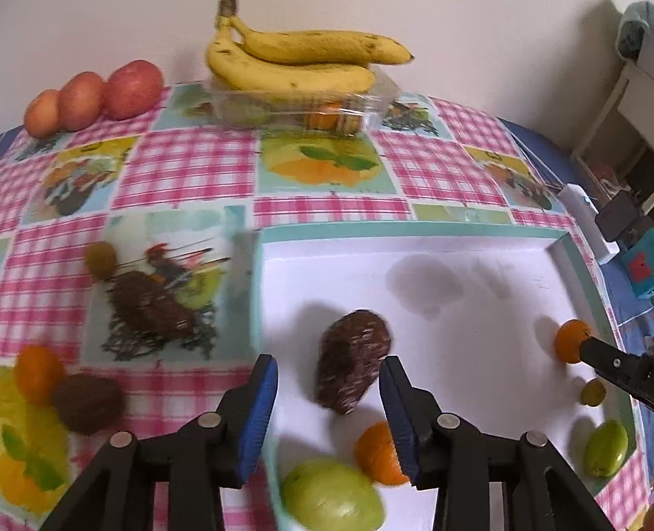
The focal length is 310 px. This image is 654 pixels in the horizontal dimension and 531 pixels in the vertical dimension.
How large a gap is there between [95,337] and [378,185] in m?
0.24

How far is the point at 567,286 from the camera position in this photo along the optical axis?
0.758 ft

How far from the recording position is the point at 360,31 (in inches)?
12.49

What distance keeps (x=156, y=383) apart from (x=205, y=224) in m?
0.11

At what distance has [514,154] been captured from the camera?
362mm

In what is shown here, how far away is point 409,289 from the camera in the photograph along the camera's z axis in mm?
201

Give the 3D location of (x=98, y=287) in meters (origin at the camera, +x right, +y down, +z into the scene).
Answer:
(-0.159, 0.013, 0.169)

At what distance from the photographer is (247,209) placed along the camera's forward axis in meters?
0.22

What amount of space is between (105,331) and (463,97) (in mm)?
543

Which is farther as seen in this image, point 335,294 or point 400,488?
point 335,294

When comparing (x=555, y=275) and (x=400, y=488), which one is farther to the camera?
(x=555, y=275)

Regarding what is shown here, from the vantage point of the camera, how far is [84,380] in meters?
0.12

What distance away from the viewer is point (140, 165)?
23.0cm

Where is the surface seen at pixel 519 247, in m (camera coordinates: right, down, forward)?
(0.176, -0.019, 0.241)

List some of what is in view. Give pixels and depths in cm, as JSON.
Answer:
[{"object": "white tray", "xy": [469, 251], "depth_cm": 23.0}]

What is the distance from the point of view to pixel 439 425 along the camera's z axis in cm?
7.2

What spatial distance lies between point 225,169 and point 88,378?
0.616 feet

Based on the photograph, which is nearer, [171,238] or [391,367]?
[391,367]
